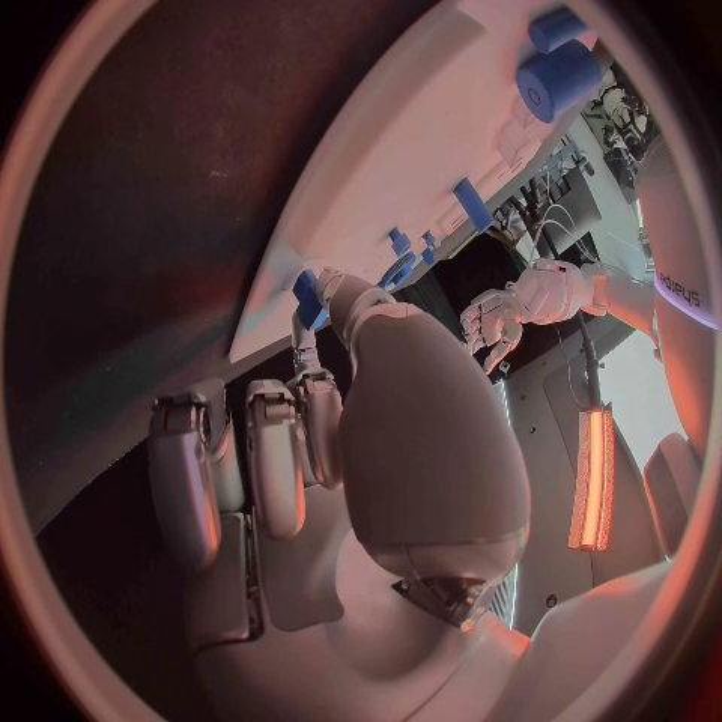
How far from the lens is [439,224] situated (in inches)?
9.32

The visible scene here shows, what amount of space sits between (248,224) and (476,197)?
156mm

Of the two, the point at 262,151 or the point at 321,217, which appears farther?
the point at 321,217

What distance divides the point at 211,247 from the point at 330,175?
2.08 inches

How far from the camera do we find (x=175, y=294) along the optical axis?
0.219ft

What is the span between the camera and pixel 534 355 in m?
2.129

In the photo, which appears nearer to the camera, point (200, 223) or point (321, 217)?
point (200, 223)

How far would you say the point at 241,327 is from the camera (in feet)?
0.438

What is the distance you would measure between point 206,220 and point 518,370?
3.262 metres

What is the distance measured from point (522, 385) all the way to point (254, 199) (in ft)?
9.847

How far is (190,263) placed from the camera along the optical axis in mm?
63

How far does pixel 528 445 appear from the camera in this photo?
150.4 centimetres

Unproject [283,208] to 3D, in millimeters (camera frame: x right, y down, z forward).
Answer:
(-33, -56, 80)

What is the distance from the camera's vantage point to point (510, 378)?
93.44 inches

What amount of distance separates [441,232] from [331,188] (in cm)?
27.0

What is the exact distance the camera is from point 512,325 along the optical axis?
32.5cm

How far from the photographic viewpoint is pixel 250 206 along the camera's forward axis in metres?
0.065

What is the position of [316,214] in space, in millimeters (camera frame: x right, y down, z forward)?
(-16, -49, 76)

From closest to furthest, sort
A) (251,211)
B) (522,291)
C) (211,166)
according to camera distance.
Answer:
(211,166) → (251,211) → (522,291)

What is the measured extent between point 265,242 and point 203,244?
3.3 cm

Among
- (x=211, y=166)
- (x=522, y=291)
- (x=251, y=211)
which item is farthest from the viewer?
(x=522, y=291)

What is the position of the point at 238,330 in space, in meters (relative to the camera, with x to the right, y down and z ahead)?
(-0.087, -0.018, 0.136)

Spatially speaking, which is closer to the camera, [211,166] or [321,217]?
[211,166]
